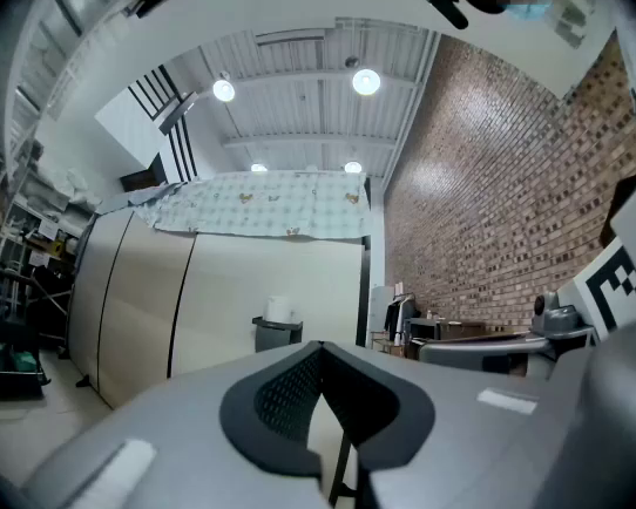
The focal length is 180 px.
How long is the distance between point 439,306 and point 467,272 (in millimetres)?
750

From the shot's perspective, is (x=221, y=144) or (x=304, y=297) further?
(x=221, y=144)

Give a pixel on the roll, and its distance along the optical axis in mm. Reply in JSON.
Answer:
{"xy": [283, 309], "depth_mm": 679}

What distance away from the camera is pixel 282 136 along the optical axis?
4674 mm

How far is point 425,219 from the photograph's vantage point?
2.941 meters

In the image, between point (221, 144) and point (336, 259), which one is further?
point (221, 144)

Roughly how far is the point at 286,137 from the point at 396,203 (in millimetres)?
3693

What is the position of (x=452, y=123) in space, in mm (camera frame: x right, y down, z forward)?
(2030, -1991, 1929)

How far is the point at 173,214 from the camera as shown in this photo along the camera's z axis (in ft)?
3.051

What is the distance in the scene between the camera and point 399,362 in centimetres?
7.3

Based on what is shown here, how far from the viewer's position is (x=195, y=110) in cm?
318.5

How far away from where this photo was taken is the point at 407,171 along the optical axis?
3.814 meters

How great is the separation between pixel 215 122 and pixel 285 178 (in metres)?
5.454

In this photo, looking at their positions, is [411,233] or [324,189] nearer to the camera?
[324,189]

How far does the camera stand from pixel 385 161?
4983 millimetres

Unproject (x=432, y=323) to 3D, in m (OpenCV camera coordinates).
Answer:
(1.404, 0.844, 1.871)

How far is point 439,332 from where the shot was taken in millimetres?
1518

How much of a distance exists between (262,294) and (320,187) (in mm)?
594
